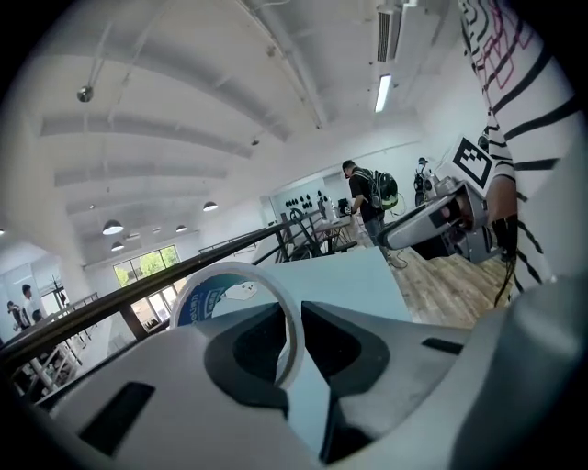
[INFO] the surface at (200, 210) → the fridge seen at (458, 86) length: not in view
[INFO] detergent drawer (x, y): not in view
